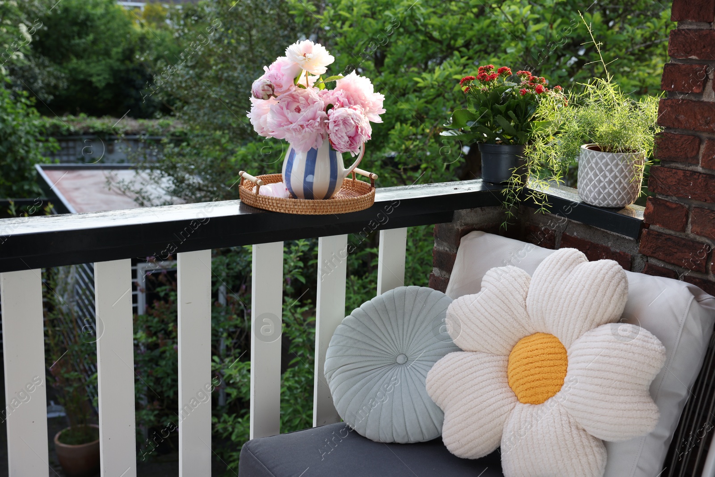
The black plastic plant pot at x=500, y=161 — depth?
about 293 centimetres

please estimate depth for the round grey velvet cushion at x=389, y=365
about 259 centimetres

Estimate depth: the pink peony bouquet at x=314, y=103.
about 243 centimetres

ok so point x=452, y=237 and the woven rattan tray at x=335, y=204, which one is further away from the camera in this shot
point x=452, y=237

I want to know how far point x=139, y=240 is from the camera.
about 234 centimetres

